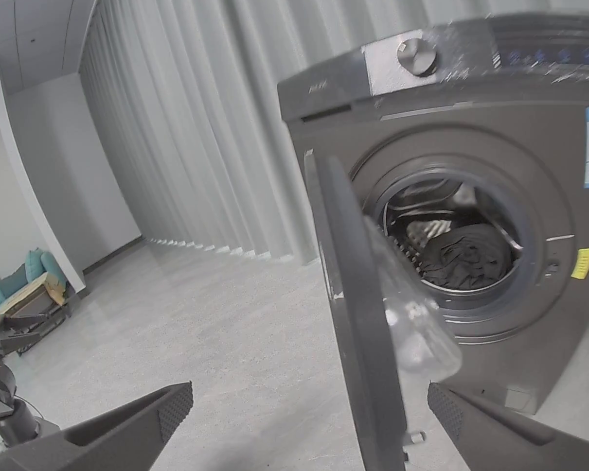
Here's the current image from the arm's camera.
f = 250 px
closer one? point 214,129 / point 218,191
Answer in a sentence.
Of point 214,129 and point 218,191, the shallower in depth is point 214,129.

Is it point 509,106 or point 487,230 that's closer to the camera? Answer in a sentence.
In this photo, of point 509,106 and point 487,230, the one closer to the camera is point 509,106.

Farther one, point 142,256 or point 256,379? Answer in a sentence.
Comparing point 142,256 with point 256,379, the object at greater depth is point 142,256.

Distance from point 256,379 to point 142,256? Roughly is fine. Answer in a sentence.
Point 142,256 and point 256,379 sit about 9 feet from each other.

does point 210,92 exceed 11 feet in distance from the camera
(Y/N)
N

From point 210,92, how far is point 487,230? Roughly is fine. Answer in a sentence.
Between point 210,92 and point 487,230, the distance is 5 feet.

